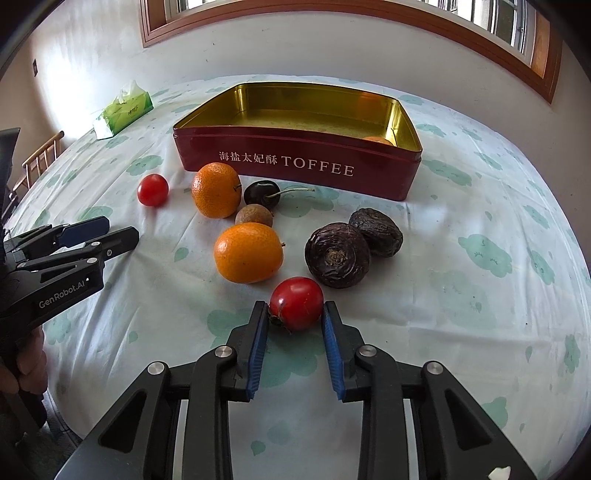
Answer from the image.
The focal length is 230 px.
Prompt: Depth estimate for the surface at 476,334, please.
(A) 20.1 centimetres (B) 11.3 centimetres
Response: (B) 11.3 centimetres

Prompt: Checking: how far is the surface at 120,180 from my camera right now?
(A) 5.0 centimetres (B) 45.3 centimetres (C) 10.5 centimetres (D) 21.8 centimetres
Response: (D) 21.8 centimetres

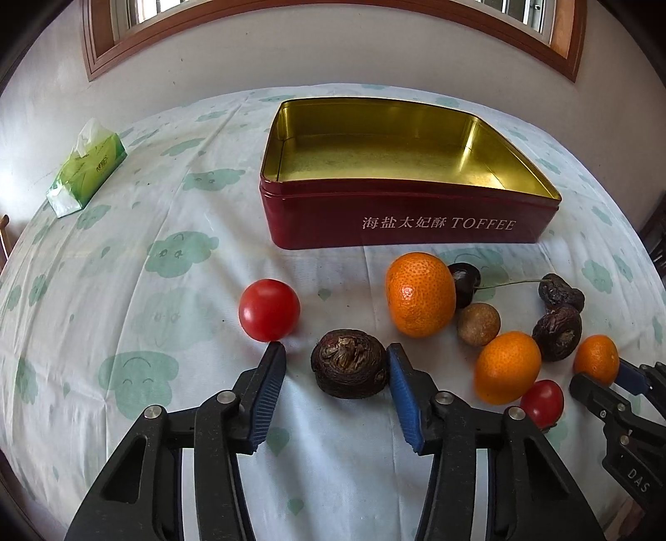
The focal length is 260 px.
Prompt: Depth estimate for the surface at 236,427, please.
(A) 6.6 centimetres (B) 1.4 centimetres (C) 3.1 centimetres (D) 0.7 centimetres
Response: (A) 6.6 centimetres

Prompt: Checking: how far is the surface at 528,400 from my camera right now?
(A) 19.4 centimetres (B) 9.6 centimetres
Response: (B) 9.6 centimetres

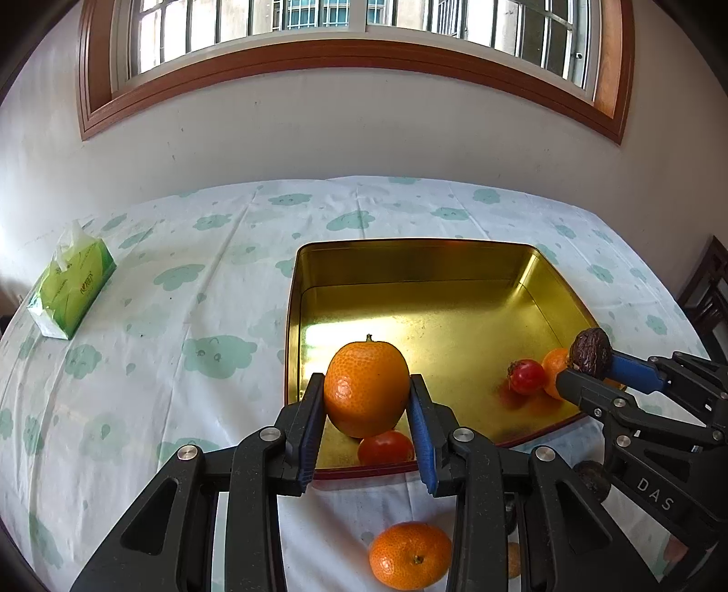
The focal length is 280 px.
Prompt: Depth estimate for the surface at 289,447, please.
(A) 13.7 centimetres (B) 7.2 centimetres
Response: (B) 7.2 centimetres

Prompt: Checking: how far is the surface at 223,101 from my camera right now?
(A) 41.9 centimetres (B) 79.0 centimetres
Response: (A) 41.9 centimetres

